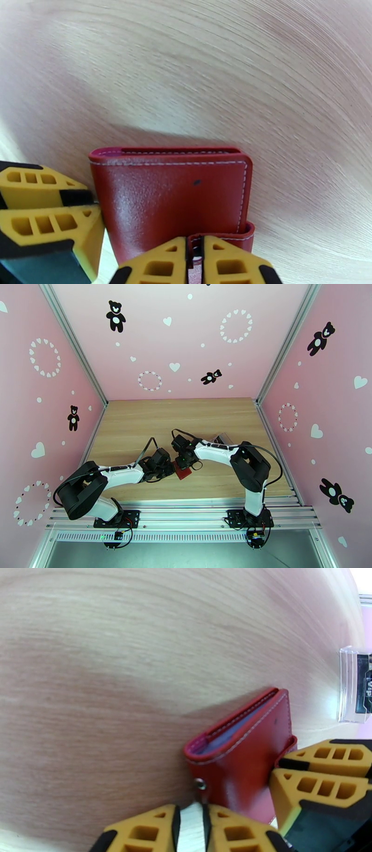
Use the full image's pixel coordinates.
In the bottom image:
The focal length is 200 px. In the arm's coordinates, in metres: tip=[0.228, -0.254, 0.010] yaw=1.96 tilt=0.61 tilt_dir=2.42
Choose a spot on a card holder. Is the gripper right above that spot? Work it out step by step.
Card holder: at (246, 764)
Going straight down, the gripper lands at: (186, 805)
Offset right in the picture ≈ 0.022 m
Offset up in the picture ≈ 0.025 m
Picture right, in the arm's axes = (cos(yaw), sin(yaw)) = (cos(1.96), sin(1.96)) = (-0.379, 0.925)
Picture up, in the arm's axes = (-sin(yaw), cos(yaw)) = (-0.925, -0.379)
Move = offset right × picture right + offset up × picture up = 0.022 × (-0.379, 0.925) + 0.025 × (-0.925, -0.379) = (-0.031, 0.011) m
New position = tip + move = (0.228, -0.254) + (-0.031, 0.011) = (0.197, -0.243) m
Distance to move = √((-0.031)² + 0.011²) = 0.033 m
Lined up (within 0.02 m)? 0.033 ≥ 0.02, so no
